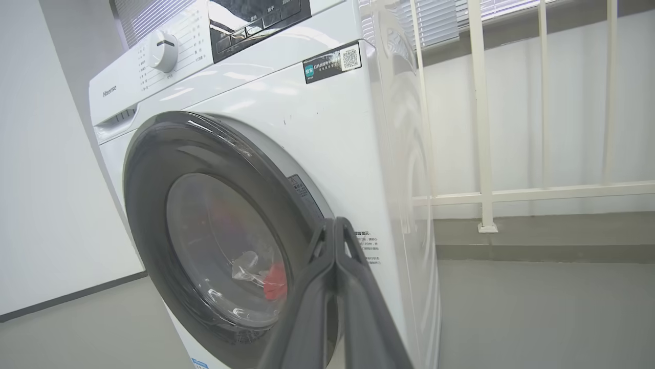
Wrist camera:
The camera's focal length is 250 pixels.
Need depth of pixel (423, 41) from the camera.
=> 109.4 cm
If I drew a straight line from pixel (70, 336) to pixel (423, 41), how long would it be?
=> 216.5 cm
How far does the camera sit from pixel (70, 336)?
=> 115.2 cm
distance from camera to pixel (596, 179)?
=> 93.8 cm
